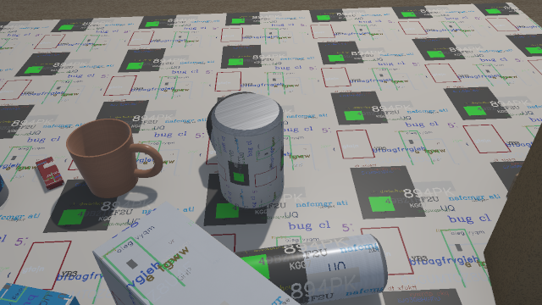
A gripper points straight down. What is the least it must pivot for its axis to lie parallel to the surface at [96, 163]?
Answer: 4°
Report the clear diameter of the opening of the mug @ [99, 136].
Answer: 67 millimeters
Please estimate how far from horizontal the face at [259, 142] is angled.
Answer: 90°
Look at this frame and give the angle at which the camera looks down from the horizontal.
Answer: 40°
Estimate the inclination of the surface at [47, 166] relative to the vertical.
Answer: 90°
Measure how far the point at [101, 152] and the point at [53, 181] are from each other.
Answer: 64 millimeters
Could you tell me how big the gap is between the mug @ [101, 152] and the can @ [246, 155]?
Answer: 64 millimeters
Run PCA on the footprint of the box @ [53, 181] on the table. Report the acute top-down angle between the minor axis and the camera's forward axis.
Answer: 55°
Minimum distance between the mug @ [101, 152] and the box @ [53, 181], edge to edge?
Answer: 29 millimeters
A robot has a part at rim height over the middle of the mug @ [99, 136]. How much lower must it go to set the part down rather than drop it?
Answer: 64 millimeters
